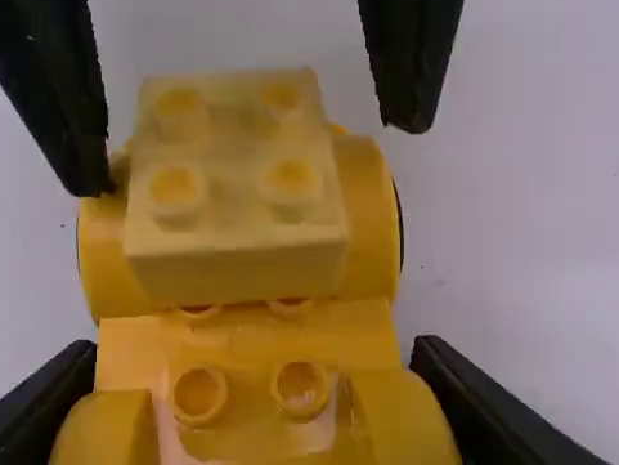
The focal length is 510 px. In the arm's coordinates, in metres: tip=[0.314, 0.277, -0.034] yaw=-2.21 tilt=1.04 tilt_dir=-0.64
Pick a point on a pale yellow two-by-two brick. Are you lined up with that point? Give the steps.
Pale yellow two-by-two brick: at (237, 155)
Where the gripper would land if it went straight down: (261, 367)
Gap right in the image ~ -0.003 m
Gap up in the image ~ 0.025 m
Image right, in the arm's axes = (cos(yaw), sin(yaw)) = (cos(-2.21), sin(-2.21)) = (-0.597, -0.803)
Image up, in the arm's axes = (-sin(yaw), cos(yaw)) = (0.803, -0.597)
Move = gap right * image right + gap up * image up = -0.003 * (-0.597, -0.803) + 0.025 * (0.803, -0.597) = (0.022, -0.013) m
Goal = tip + move = (0.314, 0.277) + (0.022, -0.013) = (0.336, 0.264) m
Length of the move = sqrt(0.022**2 + (-0.013)**2) = 0.026 m
Lined up (within 0.02 m)? 0.026 >= 0.02, so no
